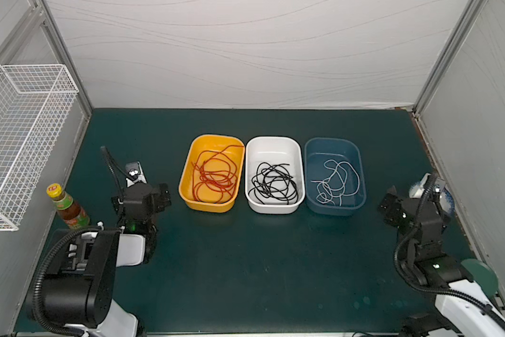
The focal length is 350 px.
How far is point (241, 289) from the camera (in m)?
0.845
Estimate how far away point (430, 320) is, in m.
0.672
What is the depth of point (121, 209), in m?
0.730
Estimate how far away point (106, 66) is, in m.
1.122
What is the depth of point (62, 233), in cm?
50.5
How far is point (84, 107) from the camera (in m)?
1.221
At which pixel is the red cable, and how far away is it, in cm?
(216, 176), 105.6 cm
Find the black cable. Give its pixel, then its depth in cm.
(271, 181), 102.4 cm
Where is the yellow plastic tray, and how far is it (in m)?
(210, 174), 1.016 m
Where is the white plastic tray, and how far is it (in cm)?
(275, 165), 106.8 cm
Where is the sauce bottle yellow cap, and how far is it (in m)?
(70, 212), 0.856 m
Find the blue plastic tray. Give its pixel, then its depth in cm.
(335, 172), 104.3 cm
